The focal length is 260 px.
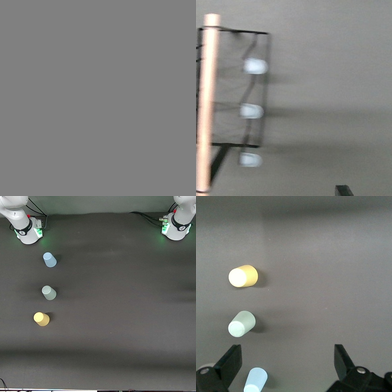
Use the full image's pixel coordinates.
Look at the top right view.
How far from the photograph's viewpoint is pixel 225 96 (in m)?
0.491

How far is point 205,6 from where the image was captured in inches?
18.08

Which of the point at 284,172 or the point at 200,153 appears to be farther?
the point at 284,172

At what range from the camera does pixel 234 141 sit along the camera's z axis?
50.8 centimetres

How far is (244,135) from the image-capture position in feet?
1.664

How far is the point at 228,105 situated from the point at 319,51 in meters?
0.203

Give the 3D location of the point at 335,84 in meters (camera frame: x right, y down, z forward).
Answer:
(0.080, -0.025, 0.502)

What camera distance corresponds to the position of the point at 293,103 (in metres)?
0.502

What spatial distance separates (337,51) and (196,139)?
1.067 ft

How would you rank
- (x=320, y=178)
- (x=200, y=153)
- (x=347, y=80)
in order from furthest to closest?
(x=320, y=178)
(x=347, y=80)
(x=200, y=153)

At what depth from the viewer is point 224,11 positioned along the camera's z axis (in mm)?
463

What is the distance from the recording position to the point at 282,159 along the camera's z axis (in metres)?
0.522

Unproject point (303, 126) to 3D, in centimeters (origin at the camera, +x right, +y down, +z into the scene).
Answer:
(1.9, 5.7, 51.2)

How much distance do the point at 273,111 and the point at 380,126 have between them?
0.215 metres

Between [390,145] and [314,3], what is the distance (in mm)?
319

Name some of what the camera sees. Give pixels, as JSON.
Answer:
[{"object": "holder", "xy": [258, 104]}]

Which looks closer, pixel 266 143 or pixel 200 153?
pixel 200 153

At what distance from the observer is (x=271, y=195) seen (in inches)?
21.04
